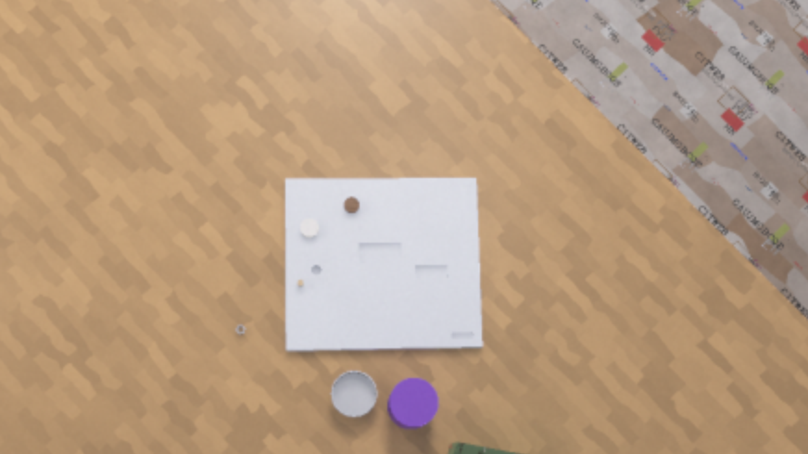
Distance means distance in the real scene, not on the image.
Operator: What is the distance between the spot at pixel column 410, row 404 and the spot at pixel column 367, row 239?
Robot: Approximately 20 centimeters.
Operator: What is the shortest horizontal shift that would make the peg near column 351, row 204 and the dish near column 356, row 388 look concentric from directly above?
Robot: Approximately 21 centimeters.
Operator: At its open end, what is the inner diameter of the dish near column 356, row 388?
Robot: Approximately 5 centimeters.
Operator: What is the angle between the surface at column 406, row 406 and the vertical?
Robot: Approximately 90°.
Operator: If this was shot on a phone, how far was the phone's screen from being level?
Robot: Approximately 14°.
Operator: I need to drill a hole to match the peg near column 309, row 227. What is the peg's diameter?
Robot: Approximately 2 centimeters.
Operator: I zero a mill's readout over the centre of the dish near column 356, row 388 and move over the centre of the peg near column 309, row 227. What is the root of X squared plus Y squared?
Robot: Approximately 19 centimeters.
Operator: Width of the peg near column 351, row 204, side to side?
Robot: Approximately 2 centimeters.
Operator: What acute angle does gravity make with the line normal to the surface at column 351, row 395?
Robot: Approximately 0°.
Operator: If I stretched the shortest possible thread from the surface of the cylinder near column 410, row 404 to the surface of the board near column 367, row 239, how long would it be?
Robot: Approximately 4 centimeters.
